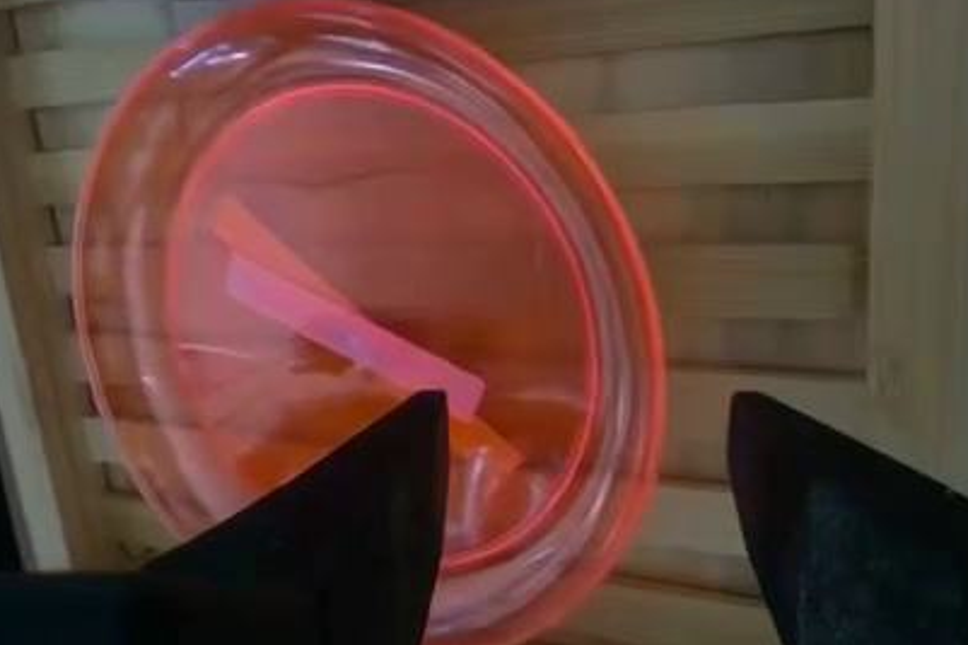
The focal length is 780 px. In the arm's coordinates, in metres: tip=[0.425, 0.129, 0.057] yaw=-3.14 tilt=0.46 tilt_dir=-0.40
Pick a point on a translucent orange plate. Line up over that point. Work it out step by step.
Translucent orange plate: at (358, 317)
Spot straight below the gripper: (692, 351)
Gap right in the image ≈ -0.078 m
Gap up in the image ≈ 0.002 m
Image right, in the arm's axes = (cos(yaw), sin(yaw)) = (cos(-3.14), sin(-3.14)) = (-1.000, -0.002)
Image up, in the arm's axes = (-sin(yaw), cos(yaw)) = (0.002, -1.000)
Move = gap right · image right + gap up · image up = -0.078 · (-1.000, -0.002) + 0.002 · (0.002, -1.000) = (0.078, -0.002) m
Target = tip + move = (0.425, 0.129) + (0.078, -0.002) = (0.503, 0.127) m
Distance to move = √(0.078² + (-0.002)²) = 0.078 m
Lined up before moving (within 0.02 m)? 0.078 ≥ 0.02, so no
